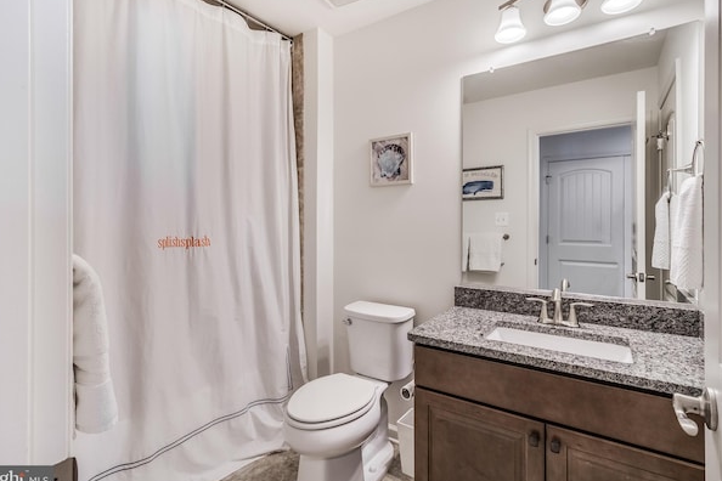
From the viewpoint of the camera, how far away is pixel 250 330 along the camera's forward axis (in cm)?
199

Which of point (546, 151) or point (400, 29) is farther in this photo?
point (400, 29)

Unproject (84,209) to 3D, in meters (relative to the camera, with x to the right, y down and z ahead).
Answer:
(-1.06, -0.12, 1.37)

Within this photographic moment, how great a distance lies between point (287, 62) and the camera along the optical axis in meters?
2.20

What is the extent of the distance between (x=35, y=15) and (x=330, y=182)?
1915mm

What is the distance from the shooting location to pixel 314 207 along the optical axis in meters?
2.21

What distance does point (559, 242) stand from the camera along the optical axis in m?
1.63

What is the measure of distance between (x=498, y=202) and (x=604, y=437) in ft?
3.41

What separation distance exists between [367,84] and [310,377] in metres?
1.83

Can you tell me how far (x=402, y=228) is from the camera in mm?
2028

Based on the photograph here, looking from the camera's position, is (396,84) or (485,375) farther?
(396,84)

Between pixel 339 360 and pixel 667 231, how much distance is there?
1788 mm

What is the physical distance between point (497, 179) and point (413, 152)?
468 millimetres

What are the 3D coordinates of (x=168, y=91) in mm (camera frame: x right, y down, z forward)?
(-879, -680, 1623)

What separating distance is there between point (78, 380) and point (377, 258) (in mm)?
1605

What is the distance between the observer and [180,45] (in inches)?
66.0

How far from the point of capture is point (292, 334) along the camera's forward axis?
2204mm

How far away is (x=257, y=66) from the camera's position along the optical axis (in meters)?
2.01

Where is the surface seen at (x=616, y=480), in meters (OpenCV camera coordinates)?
(0.73, 0.68, 1.05)

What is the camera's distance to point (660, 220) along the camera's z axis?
1409 millimetres

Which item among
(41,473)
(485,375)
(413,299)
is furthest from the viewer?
(413,299)

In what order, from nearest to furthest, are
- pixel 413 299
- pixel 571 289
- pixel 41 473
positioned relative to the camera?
pixel 41 473
pixel 571 289
pixel 413 299

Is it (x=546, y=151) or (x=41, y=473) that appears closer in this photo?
(x=41, y=473)
